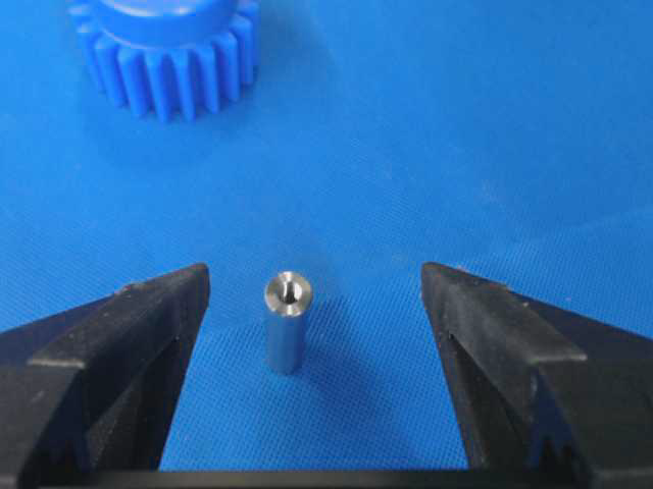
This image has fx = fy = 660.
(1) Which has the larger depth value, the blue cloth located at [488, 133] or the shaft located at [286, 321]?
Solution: The blue cloth.
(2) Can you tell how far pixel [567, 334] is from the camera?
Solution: 9.8 centimetres.
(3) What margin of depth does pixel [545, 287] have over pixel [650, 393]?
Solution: 14.0 centimetres.
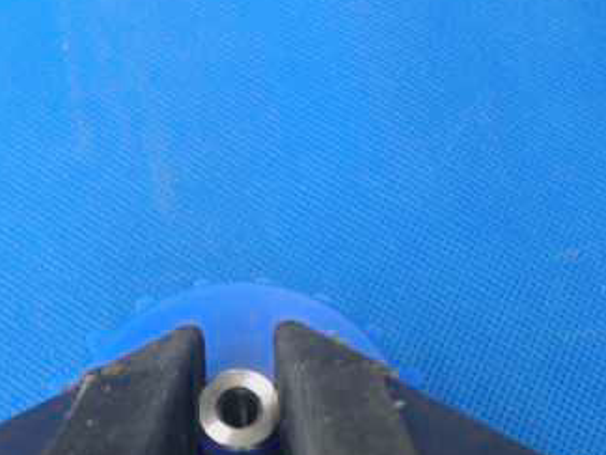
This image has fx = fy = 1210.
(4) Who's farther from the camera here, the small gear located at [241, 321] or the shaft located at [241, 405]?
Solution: The small gear.
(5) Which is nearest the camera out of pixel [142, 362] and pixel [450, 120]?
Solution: Pixel [142, 362].
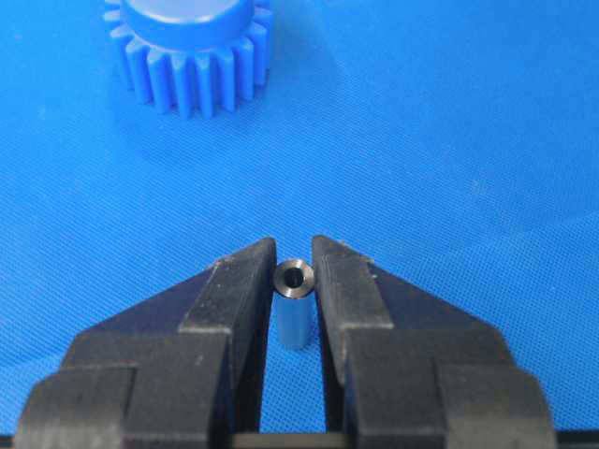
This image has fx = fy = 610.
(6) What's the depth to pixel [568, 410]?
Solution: 19.9 centimetres.
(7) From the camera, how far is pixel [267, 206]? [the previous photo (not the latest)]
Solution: 23.5 centimetres.
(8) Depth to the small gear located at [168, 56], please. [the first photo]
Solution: 22.2 centimetres.
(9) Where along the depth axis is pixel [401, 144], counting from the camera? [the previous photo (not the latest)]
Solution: 24.4 centimetres.
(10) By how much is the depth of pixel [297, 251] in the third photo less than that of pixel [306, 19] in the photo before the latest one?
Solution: 3.7 centimetres.
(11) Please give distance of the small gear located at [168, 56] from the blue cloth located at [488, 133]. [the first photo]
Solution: 12.1 centimetres.
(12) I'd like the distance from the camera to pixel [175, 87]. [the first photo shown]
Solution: 23.5 centimetres.
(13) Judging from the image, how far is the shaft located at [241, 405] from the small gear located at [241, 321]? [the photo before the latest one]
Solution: 2.8 centimetres.
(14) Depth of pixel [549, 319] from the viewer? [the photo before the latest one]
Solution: 22.7 centimetres.
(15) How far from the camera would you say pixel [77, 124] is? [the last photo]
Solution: 24.1 centimetres.
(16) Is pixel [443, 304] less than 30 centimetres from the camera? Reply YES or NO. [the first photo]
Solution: YES.
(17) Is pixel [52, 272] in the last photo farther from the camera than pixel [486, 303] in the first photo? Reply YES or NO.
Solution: YES.
